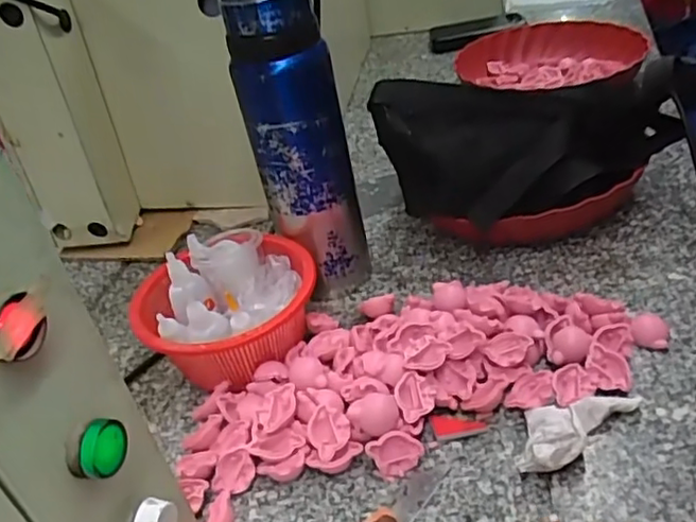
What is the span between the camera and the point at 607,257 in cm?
59.9

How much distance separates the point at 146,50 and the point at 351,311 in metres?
0.354

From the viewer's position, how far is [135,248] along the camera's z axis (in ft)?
2.446

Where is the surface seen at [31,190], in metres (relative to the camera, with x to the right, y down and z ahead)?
(-0.335, -0.075, 0.702)

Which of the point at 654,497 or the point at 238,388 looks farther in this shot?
the point at 238,388

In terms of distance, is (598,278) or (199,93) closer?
(598,278)

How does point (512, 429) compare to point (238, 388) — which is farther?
point (238, 388)

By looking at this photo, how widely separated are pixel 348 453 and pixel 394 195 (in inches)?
14.78

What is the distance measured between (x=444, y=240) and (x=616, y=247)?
0.522 ft

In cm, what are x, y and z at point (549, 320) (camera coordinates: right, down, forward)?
(15.7, 4.7, 52.0)

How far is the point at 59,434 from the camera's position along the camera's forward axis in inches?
12.04

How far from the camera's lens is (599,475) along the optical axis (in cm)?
42.3

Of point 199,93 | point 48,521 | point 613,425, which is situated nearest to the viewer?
point 48,521

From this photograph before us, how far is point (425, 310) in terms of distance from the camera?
0.529 m

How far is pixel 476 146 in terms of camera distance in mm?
595

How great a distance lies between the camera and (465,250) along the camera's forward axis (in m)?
0.642

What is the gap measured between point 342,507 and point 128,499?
0.142m

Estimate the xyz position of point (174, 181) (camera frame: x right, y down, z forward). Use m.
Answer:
(-0.203, -0.092, 0.776)

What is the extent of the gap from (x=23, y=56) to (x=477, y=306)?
0.471 meters

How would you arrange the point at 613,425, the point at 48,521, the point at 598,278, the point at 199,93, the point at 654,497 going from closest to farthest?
1. the point at 48,521
2. the point at 654,497
3. the point at 613,425
4. the point at 598,278
5. the point at 199,93

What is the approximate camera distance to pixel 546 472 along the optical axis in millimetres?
427

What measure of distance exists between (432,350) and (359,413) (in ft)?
0.248

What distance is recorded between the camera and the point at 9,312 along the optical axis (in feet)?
0.892
